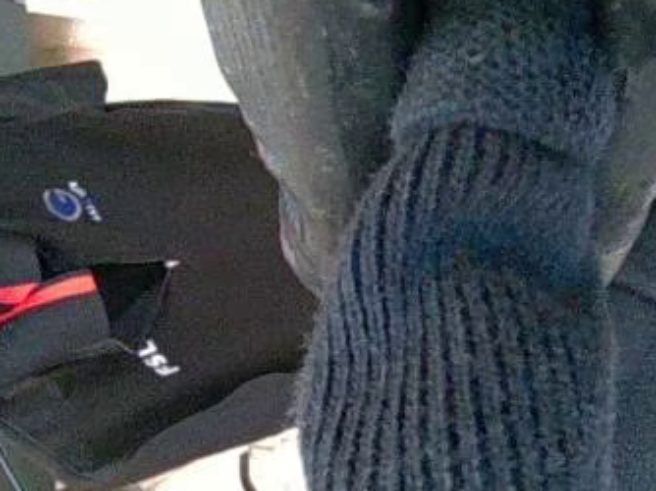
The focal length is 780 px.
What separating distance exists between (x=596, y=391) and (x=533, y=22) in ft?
0.09

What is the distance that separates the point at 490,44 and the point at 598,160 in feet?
0.05

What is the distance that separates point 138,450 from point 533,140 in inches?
27.59

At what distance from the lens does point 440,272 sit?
5.5 cm

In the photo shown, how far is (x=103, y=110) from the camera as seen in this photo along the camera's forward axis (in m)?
0.84

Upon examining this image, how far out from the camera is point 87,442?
68.2 cm

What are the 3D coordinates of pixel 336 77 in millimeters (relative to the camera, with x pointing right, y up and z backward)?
(1, 13, -63)

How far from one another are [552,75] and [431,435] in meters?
0.03

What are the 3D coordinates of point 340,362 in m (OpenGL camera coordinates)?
(0.001, -0.009, -0.057)

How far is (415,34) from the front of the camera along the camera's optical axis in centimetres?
6.1

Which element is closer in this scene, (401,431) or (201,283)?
(401,431)

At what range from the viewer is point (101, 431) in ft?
2.27

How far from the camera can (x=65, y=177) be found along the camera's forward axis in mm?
764

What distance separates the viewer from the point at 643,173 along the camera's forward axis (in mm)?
68

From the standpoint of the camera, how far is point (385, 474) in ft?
0.18

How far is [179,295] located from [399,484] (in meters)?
0.74

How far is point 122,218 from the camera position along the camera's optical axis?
2.562ft

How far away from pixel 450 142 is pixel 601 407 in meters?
0.02

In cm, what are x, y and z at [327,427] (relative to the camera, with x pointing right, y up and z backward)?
(0.0, -1.3, -5.7)

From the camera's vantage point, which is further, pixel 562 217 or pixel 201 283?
pixel 201 283

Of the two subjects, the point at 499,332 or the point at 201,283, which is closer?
the point at 499,332
